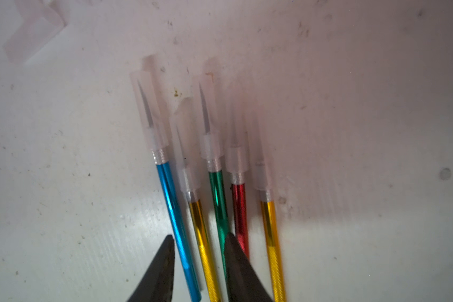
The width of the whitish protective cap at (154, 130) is 12mm.
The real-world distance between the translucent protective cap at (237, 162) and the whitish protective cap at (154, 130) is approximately 54mm.
